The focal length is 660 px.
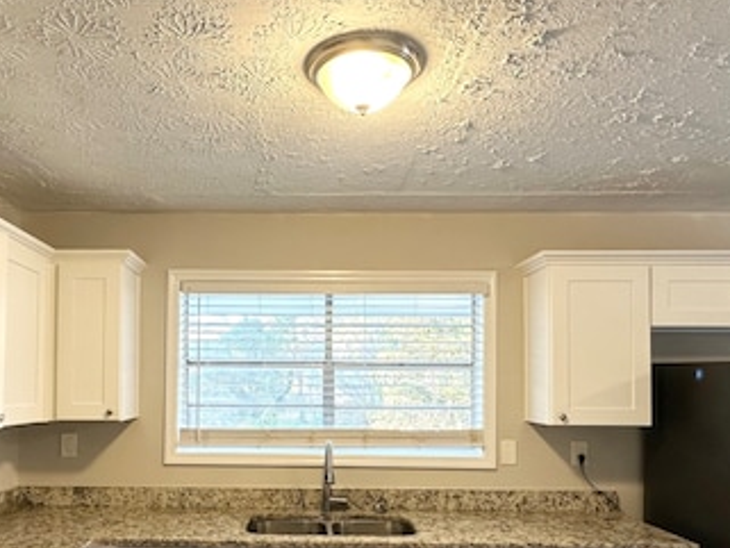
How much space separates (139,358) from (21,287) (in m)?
0.80

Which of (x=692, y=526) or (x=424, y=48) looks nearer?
(x=424, y=48)

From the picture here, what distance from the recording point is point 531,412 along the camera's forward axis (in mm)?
3276

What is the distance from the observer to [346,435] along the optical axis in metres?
3.28

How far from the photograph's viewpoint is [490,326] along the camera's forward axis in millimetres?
3410

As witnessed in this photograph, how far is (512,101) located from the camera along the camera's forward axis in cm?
222

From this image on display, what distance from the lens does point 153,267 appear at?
3325mm

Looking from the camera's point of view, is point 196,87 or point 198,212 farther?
point 198,212

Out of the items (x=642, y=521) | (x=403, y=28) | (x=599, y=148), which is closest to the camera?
(x=403, y=28)

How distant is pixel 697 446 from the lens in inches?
113

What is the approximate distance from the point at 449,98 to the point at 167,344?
1883 millimetres

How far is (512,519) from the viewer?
309 cm

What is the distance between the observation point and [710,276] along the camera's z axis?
123 inches

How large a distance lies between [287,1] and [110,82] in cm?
67

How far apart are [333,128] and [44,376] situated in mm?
1662

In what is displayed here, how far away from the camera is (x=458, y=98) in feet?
7.16

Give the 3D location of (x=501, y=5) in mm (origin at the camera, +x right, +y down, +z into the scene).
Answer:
(304, -609, 1694)

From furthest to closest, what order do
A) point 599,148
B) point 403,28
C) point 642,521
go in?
point 642,521, point 599,148, point 403,28

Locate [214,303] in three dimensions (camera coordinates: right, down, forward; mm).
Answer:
(-788, 163, 3368)

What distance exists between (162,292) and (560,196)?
1.97 metres

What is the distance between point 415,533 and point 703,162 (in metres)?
1.89

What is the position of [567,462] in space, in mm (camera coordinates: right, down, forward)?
(987, 949, 3296)

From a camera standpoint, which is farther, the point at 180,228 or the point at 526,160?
the point at 180,228
